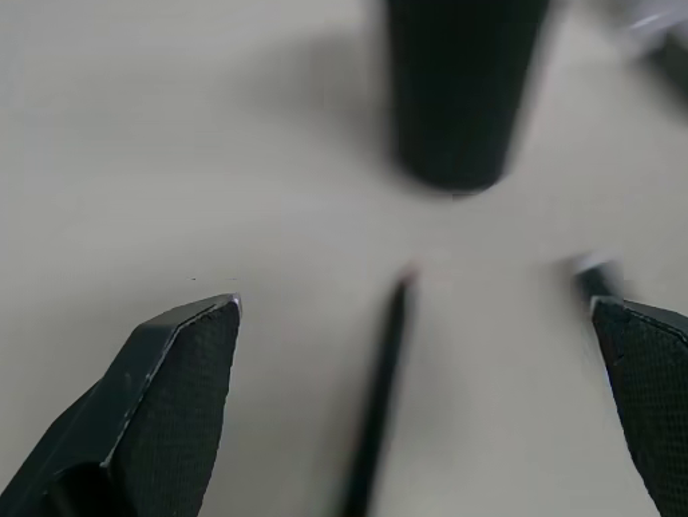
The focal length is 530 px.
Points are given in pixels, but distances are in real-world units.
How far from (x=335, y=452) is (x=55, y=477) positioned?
11.2 centimetres

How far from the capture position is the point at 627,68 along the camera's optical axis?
0.887 feet

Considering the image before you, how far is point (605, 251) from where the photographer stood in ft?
0.657

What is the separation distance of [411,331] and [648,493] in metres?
0.109

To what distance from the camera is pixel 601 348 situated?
9.8 cm

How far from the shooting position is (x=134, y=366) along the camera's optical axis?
70 mm

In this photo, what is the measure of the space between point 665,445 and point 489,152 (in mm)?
155

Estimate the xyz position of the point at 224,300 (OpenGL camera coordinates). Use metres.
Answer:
(-0.022, -0.008, -0.100)

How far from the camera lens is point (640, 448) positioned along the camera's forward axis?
83mm

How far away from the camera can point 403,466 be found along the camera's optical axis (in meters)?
0.157

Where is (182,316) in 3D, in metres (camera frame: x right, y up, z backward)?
(-0.025, -0.009, -0.084)

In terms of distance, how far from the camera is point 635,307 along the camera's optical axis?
0.292 ft

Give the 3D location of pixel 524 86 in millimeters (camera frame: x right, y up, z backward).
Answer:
(68, 65, -195)

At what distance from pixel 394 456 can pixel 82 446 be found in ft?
0.380

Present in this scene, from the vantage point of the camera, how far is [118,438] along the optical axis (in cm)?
6.0

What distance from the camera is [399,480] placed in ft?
0.508

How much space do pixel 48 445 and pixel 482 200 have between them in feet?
0.637
